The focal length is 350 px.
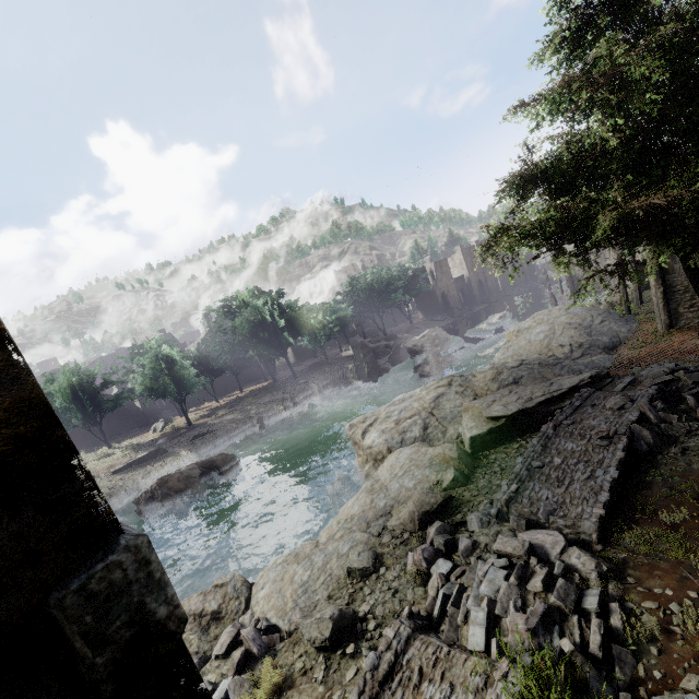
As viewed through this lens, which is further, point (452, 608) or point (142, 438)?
point (142, 438)

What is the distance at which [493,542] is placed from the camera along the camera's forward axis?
22.8 ft

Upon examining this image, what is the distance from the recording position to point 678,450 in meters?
7.86

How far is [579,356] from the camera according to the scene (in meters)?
16.7

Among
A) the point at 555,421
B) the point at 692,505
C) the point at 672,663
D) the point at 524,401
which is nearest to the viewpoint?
the point at 672,663

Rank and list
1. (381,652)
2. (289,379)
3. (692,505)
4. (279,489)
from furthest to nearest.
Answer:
(289,379) → (279,489) → (692,505) → (381,652)

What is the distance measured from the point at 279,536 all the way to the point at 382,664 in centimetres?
1164

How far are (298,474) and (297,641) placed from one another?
1428cm

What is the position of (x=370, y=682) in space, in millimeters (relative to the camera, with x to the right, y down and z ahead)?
(294, 4591, 4824)

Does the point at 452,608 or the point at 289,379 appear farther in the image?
the point at 289,379

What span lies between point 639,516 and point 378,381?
29732mm

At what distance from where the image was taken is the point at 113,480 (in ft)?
84.3

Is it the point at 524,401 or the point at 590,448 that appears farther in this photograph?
the point at 524,401

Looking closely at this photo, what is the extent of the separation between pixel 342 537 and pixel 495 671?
5826 millimetres

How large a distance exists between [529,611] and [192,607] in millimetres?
8632

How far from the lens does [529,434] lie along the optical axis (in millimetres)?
11789

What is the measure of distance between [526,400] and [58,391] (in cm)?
3483

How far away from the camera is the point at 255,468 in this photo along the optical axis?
22703mm

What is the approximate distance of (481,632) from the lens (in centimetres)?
499

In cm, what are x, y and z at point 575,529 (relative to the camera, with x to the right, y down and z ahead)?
(430, 343, 667)

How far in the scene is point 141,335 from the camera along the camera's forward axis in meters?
60.6

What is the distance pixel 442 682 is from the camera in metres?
4.63

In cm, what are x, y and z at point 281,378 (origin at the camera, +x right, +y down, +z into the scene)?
(-936, 397, 4791)
